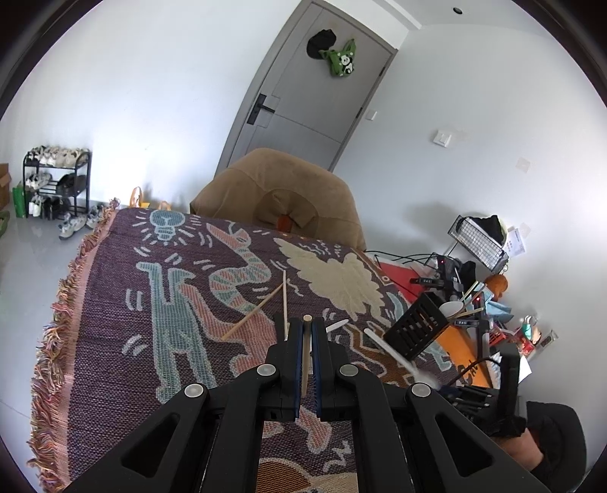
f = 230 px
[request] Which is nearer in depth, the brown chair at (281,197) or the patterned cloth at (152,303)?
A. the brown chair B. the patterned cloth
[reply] B
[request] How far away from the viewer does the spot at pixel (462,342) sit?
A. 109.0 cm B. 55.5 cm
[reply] B
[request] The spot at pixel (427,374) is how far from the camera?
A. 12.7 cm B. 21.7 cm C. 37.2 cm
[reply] C
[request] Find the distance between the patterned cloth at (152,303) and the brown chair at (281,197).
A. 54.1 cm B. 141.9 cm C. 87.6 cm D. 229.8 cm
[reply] A
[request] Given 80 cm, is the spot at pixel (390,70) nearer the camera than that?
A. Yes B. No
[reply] B
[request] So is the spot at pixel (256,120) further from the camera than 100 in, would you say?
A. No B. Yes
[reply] A
